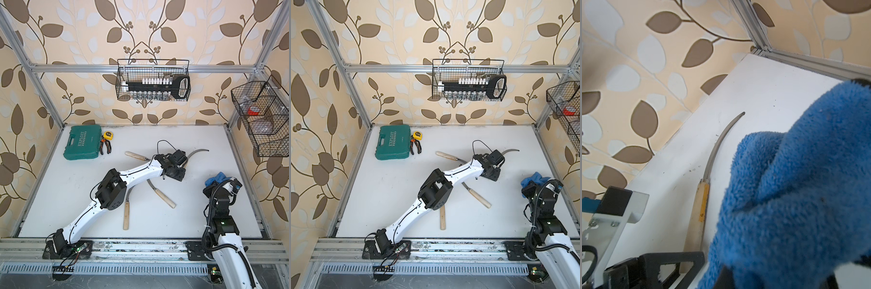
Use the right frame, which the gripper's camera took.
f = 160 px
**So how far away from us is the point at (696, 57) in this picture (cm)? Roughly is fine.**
It's roughly 52 cm from the lens.

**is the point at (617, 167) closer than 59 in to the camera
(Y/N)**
Y

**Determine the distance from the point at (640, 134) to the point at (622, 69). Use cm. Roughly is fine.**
Just about 18 cm.

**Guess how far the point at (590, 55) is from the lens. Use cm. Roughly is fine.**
It's 46 cm away.

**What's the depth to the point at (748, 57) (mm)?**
Its depth is about 507 mm.

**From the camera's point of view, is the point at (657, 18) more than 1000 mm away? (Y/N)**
N

